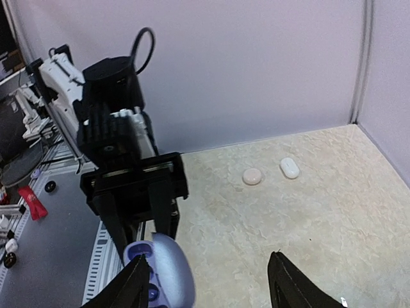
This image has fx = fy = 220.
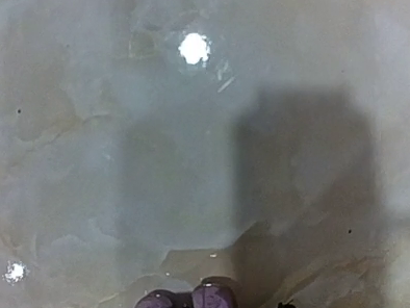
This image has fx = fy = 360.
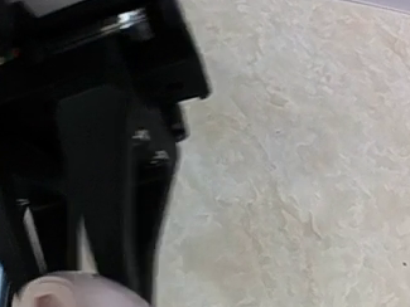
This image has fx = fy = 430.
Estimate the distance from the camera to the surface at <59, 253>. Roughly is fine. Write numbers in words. fourteen centimetres
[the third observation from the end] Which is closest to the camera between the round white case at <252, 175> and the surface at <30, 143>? the round white case at <252, 175>
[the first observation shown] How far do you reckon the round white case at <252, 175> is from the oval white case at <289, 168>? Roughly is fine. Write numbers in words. ten centimetres
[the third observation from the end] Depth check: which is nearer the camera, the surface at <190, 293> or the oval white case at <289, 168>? the surface at <190, 293>
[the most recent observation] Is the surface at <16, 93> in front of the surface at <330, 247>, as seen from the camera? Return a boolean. true
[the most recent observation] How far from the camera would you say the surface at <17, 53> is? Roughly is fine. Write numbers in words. twelve centimetres
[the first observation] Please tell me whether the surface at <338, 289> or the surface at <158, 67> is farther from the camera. the surface at <158, 67>
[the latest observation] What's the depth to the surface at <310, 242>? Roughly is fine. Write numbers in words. thirty-eight centimetres
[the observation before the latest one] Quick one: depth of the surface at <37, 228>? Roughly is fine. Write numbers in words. ten centimetres
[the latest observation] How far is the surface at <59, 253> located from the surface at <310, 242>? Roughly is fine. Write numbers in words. twenty-nine centimetres
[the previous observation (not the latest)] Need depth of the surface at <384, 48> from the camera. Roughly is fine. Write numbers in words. eight centimetres
